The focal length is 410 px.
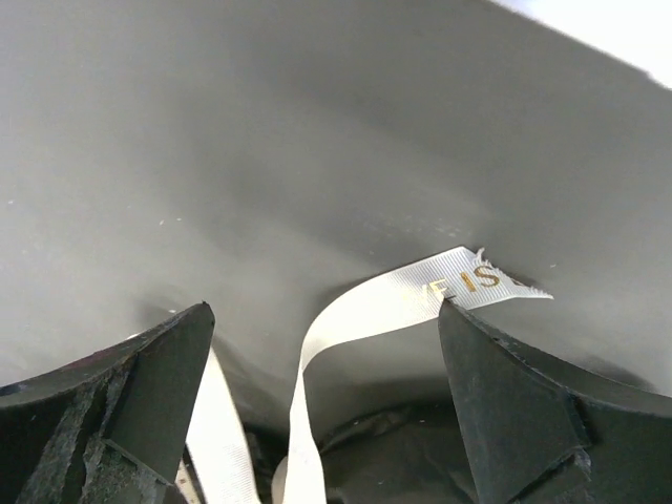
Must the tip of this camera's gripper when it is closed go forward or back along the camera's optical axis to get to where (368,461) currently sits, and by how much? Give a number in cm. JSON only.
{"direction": "forward", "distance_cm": 4.2}

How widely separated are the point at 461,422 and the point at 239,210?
10.2cm

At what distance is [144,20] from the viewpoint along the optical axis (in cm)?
11.8

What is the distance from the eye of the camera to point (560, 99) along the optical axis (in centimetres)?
9.8

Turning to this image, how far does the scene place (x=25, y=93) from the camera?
14.8 centimetres

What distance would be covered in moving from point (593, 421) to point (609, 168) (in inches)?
2.75

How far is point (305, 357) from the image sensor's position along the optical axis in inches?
7.23

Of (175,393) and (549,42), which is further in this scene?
(175,393)

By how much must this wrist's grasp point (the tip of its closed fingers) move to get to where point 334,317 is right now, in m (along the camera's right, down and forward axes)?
(0.003, 0.005, 0.018)

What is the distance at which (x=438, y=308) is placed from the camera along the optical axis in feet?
0.487

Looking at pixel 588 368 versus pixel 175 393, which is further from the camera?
pixel 588 368

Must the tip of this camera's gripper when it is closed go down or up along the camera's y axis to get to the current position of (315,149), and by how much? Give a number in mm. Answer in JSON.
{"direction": "up", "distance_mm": 52}

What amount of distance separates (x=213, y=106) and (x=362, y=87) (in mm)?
48

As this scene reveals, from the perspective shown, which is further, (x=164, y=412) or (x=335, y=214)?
(x=335, y=214)

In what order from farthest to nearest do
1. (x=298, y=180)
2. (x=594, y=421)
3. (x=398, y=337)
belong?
(x=398, y=337), (x=298, y=180), (x=594, y=421)

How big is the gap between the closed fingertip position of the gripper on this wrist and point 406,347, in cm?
4.0

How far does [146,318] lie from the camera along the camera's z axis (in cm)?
21.4

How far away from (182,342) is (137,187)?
0.073 metres

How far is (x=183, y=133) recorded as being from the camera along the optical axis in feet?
0.450

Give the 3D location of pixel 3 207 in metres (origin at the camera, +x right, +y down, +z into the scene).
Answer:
(-0.158, -0.023, 0.194)

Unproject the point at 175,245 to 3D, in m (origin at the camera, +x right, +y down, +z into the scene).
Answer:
(-0.067, -0.004, 0.172)

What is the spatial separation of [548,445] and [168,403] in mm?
90

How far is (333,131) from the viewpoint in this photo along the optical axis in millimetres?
121

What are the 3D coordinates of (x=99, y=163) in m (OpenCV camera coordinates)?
(-0.091, -0.036, 0.157)

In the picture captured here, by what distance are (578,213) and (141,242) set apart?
16.5 cm

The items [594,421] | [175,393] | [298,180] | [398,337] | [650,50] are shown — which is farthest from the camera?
[398,337]

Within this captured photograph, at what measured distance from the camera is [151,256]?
0.181 meters
